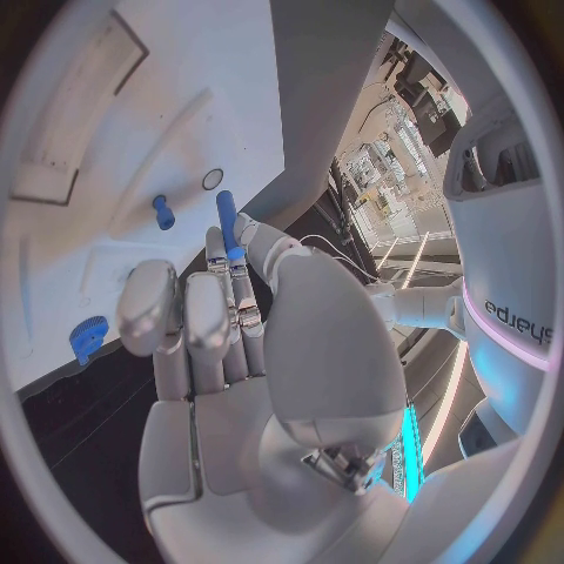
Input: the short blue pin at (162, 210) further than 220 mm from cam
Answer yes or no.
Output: No
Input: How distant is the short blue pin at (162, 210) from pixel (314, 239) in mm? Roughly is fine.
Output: 614
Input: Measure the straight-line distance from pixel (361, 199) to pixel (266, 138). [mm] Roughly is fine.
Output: 3388
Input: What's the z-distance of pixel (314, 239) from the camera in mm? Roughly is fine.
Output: 650
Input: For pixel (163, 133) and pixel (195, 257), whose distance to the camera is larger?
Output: pixel (195, 257)
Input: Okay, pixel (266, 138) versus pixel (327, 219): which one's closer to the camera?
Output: pixel (266, 138)
